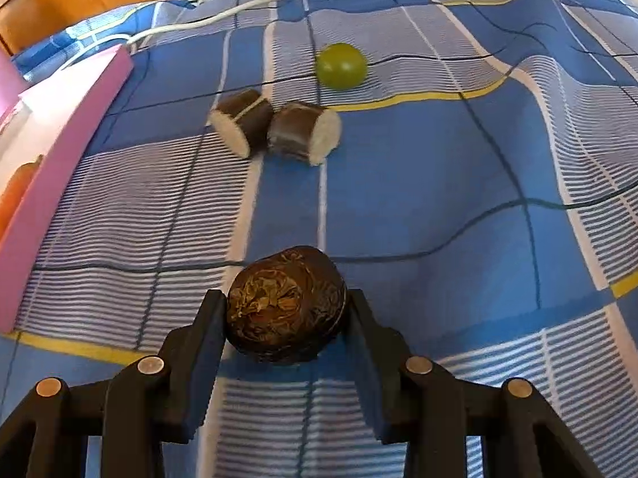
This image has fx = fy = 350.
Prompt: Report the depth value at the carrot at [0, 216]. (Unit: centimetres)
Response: ~19.1 centimetres

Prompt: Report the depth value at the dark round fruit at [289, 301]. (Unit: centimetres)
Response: ~10.2 centimetres

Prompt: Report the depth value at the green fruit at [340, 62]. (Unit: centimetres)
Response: ~20.8 centimetres

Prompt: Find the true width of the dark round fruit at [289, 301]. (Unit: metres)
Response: ~0.037 metres

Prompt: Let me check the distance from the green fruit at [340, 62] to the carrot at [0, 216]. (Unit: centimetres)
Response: ~25.7 centimetres

